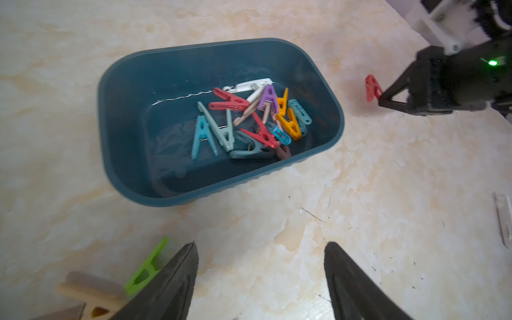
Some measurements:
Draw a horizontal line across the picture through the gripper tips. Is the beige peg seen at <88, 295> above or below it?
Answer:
below
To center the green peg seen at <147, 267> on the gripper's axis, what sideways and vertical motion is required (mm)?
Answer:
left by 102 millimeters / down by 74 millimeters
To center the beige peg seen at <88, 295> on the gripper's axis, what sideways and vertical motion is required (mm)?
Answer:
left by 141 millimeters / down by 78 millimeters
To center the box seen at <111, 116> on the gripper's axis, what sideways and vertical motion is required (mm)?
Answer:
left by 138 millimeters / up by 42 millimeters
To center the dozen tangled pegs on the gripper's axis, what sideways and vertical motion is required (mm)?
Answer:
right by 4 millimeters / up by 16 millimeters
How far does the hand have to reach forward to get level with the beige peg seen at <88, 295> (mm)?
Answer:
21 millimeters
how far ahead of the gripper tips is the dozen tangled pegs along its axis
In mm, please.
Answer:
161 millimeters
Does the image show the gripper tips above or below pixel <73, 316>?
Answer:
above
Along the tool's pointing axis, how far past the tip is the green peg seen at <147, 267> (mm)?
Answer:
41 millimeters
